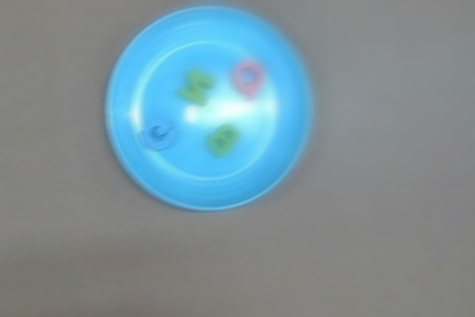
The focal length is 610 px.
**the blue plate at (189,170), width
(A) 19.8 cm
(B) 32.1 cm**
A

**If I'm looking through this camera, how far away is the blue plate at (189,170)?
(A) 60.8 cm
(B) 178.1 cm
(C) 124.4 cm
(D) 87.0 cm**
A

